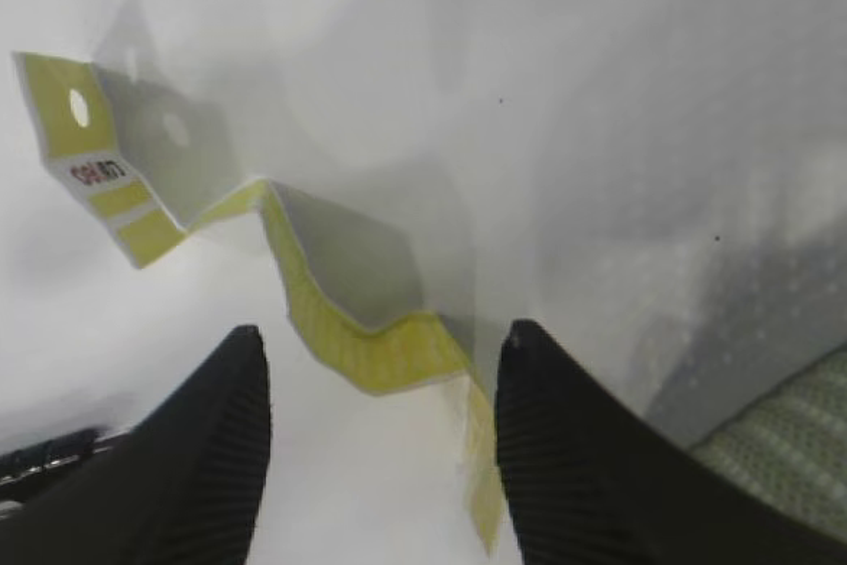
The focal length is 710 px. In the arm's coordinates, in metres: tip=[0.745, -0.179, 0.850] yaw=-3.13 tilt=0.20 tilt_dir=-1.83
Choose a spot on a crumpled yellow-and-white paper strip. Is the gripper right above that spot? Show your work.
Crumpled yellow-and-white paper strip: pixel (373, 359)
Spot straight below the gripper: (364, 250)
Error right in the picture ≈ 0.001 m
Error up in the picture ≈ -0.017 m
Picture right, in the arm's axes = (cos(yaw), sin(yaw)) = (cos(-3.13), sin(-3.13)) = (-1.000, -0.012)
Picture up, in the arm's axes = (-sin(yaw), cos(yaw)) = (0.012, -1.000)
Move = error right × picture right + error up × picture up = 0.001 × (-1.000, -0.012) + (-0.017) × (0.012, -1.000) = (-0.001, 0.017) m
Target = tip + move = (0.745, -0.179) + (-0.001, 0.017) = (0.744, -0.162) m
Length of the move = √((-0.001)² + 0.017²) = 0.017 m
Lined up (within 0.02 m)? 0.017 < 0.02, so yes
